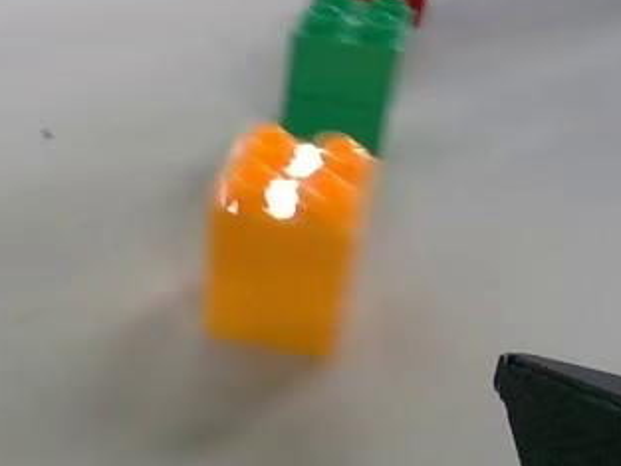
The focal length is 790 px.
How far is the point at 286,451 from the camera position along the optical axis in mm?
158

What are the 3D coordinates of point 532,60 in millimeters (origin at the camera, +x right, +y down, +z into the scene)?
(80, -62, 311)

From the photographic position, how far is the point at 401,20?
25.2 cm

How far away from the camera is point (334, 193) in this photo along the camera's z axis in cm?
18.0

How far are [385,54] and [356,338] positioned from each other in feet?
0.310

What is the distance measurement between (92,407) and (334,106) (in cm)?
12.8

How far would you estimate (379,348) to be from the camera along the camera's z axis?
0.183 metres

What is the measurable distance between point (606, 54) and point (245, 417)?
0.223m

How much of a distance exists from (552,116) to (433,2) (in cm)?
9.6

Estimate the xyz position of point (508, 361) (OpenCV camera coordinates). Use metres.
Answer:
(0.026, 0.017, 0.107)

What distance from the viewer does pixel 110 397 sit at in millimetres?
165

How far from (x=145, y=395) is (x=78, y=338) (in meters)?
0.025

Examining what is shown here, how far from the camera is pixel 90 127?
0.837ft

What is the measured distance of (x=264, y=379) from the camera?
6.84 inches

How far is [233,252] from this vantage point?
7.00 inches

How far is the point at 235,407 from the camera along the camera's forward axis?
6.55 inches

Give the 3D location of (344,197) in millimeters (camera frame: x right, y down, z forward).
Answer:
(7, -8, 180)

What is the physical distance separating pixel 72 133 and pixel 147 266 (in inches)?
2.96
